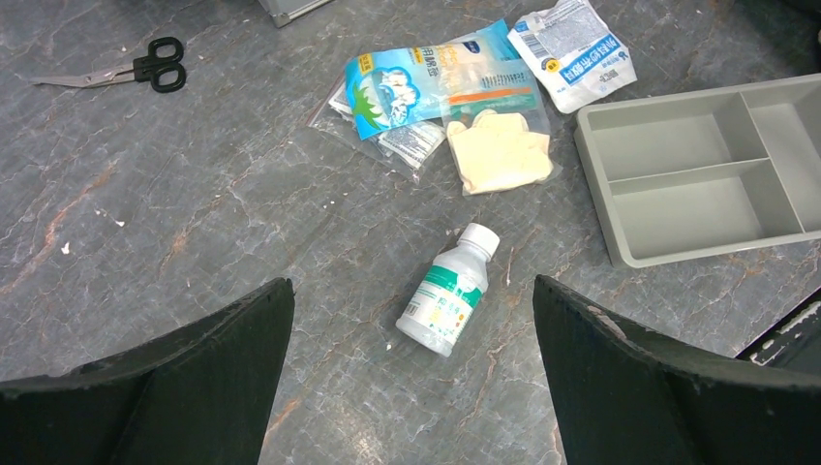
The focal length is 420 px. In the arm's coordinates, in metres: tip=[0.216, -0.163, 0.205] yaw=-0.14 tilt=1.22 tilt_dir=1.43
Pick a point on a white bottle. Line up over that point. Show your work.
White bottle: pixel (432, 322)
Where the gripper would land: (415, 331)
Offset right in the picture ≈ 0.011 m
Offset up in the picture ≈ 0.007 m
Picture right, in the arm's axes = (cos(yaw), sin(yaw)) = (cos(-0.14), sin(-0.14)) = (0.990, -0.140)
Picture up, in the arm's axes = (-sin(yaw), cos(yaw)) = (0.140, 0.990)
Move = offset right · picture right + offset up · picture up = 0.011 · (0.990, -0.140) + 0.007 · (0.140, 0.990) = (0.012, 0.005) m
Target = tip + move = (0.216, -0.163) + (0.012, 0.005) = (0.228, -0.158) m
Distance to move = √(0.012² + 0.005²) = 0.013 m
Lined up before moving (within 0.02 m)? 0.013 < 0.02, so yes
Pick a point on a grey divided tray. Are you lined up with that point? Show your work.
Grey divided tray: pixel (702, 159)
Where the gripper would land: (415, 331)
Offset right in the picture ≈ 0.263 m
Offset up in the picture ≈ 0.155 m
Picture right, in the arm's axes = (cos(yaw), sin(yaw)) = (cos(-0.14), sin(-0.14)) = (0.990, -0.140)
Picture up, in the arm's axes = (-sin(yaw), cos(yaw)) = (0.140, 0.990)
Move = offset right · picture right + offset up · picture up = 0.263 · (0.990, -0.140) + 0.155 · (0.140, 0.990) = (0.282, 0.117) m
Target = tip + move = (0.216, -0.163) + (0.282, 0.117) = (0.498, -0.046) m
Distance to move = √(0.282² + 0.117²) = 0.305 m
Lined up (within 0.02 m)? 0.305 ≥ 0.02, so no
